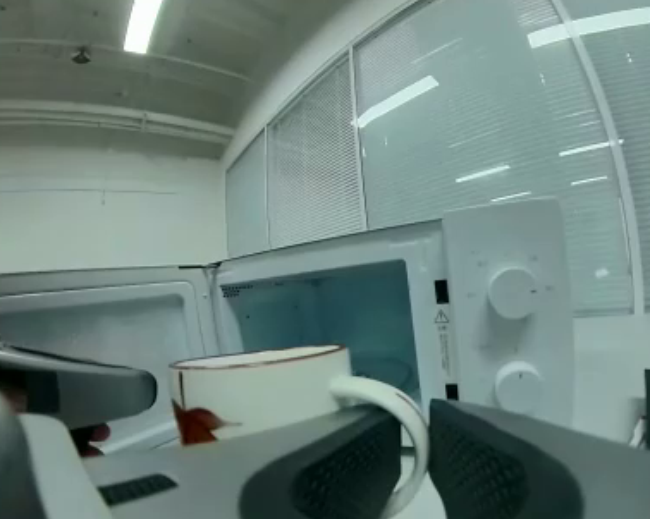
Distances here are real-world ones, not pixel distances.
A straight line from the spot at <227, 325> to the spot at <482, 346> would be 35 cm long.
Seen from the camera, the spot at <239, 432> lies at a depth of 9 cm.
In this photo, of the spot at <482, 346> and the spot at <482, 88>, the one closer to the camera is the spot at <482, 346>.
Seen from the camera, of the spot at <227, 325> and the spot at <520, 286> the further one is the spot at <227, 325>.
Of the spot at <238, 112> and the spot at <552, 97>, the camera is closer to the spot at <552, 97>.
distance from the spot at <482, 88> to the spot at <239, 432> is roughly 118 cm
